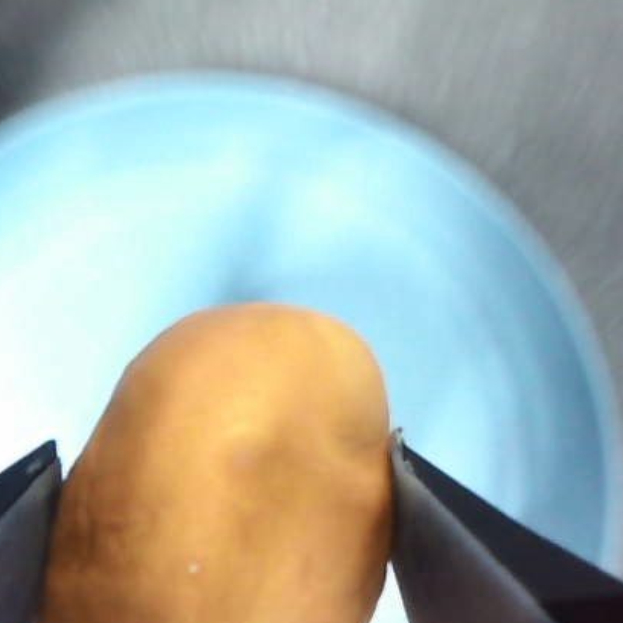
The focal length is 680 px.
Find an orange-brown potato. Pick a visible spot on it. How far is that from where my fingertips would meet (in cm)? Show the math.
Where the fingertips would meet: pixel (220, 459), depth ≈ 13.4 cm
Orange-brown potato: pixel (227, 497), depth ≈ 9.6 cm
Forward = object depth − fingertip depth = 9.6 − 13.4 = -3.8 cm
Right of the fingertips ≈ 0.1 cm
Down from the fingertips ≈ -0.2 cm
Distance = √(forward² + right² + down²) = √((-3.8)² + 0.1² + (-0.2)²) = 3.8 cm
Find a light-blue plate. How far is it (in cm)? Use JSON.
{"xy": [128, 206], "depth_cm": 19.1}
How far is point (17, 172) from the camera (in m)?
0.18
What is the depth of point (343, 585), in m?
0.10
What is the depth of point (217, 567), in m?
0.09
